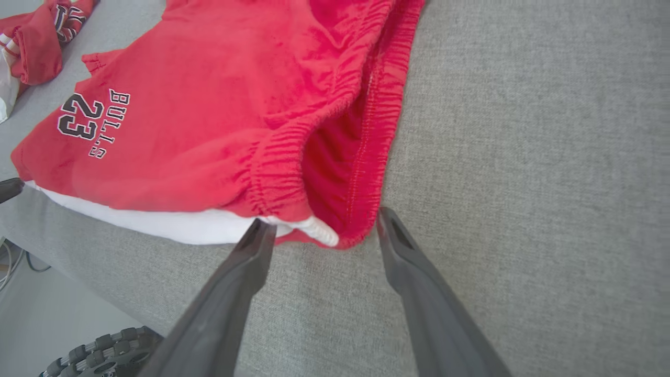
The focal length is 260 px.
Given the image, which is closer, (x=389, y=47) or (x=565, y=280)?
(x=565, y=280)

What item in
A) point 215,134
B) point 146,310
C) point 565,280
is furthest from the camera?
point 146,310

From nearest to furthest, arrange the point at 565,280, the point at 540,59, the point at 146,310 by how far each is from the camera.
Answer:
the point at 565,280 < the point at 540,59 < the point at 146,310

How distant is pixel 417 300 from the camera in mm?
69

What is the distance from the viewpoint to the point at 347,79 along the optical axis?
0.408 feet

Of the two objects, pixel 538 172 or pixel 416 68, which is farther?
pixel 416 68

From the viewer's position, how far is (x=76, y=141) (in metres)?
0.19

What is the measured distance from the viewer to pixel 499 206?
0.10 meters

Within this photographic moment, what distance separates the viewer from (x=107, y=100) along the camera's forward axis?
19.3cm

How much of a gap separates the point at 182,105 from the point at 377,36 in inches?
5.07

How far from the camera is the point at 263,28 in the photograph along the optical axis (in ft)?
0.53

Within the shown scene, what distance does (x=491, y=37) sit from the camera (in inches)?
4.97

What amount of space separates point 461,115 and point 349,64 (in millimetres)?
59

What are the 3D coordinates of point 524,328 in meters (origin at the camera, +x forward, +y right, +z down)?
(0.094, 0.072, 0.053)

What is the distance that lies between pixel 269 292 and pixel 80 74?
31.4 cm

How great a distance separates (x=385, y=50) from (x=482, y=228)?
3.91 inches

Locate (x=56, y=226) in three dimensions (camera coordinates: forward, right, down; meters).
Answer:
(0.215, -0.245, 0.035)

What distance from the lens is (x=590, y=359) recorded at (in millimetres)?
84

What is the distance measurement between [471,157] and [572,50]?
7.1cm

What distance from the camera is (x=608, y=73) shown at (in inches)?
4.15

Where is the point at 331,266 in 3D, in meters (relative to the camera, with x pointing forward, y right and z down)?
(0.120, -0.001, 0.037)

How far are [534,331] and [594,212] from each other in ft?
0.17

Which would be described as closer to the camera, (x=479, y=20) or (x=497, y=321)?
(x=497, y=321)
